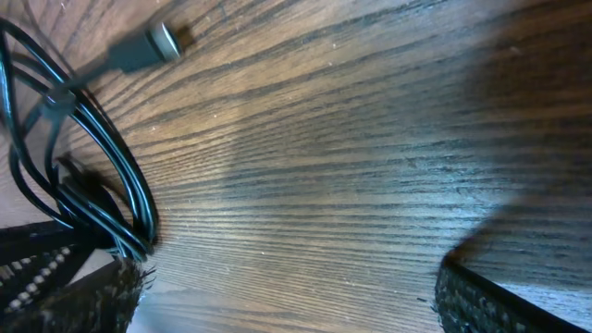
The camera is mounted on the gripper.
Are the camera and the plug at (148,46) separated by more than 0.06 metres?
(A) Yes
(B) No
(A) Yes
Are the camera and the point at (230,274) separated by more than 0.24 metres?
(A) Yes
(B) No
(B) No
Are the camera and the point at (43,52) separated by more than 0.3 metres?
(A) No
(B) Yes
(A) No
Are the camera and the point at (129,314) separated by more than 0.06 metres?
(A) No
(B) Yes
(B) Yes
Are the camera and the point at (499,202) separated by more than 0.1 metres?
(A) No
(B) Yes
(A) No
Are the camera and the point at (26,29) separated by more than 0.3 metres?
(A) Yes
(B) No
(B) No
